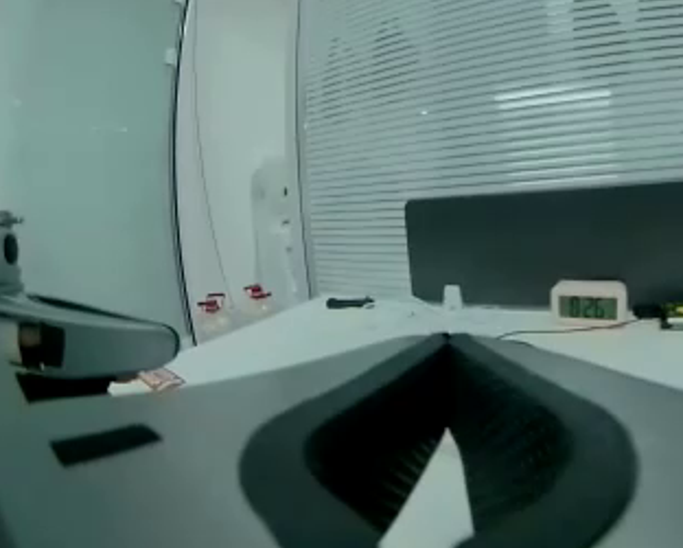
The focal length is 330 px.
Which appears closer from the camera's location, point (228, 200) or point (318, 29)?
point (318, 29)

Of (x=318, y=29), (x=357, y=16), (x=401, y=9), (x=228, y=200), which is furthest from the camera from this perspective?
(x=228, y=200)

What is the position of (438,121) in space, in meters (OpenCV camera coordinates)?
(0.215, -0.350, 0.691)

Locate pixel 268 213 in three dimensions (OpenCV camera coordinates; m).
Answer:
(-0.454, -0.350, 2.082)

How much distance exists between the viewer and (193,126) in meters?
1.69

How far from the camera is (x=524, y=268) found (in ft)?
1.97

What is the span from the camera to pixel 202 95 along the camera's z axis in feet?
5.49

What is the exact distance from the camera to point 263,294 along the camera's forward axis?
6.814 ft

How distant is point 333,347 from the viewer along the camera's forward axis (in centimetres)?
65.6

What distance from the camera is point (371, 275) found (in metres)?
0.91

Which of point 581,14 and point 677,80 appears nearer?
point 677,80

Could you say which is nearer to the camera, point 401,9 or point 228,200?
point 401,9

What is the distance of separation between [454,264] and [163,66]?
1.65 meters

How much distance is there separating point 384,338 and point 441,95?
555mm

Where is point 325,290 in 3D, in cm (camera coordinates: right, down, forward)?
(-4.8, 4.8, 102.5)

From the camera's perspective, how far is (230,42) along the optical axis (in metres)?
1.65

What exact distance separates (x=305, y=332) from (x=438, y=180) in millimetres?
445

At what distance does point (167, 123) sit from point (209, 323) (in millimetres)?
979

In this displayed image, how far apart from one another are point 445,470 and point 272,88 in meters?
2.07

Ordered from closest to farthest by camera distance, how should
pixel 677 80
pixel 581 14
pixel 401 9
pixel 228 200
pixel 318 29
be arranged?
pixel 677 80
pixel 581 14
pixel 401 9
pixel 318 29
pixel 228 200

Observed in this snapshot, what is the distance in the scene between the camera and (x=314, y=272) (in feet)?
3.39

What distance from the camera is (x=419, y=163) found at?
0.75 metres

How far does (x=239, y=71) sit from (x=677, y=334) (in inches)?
86.13
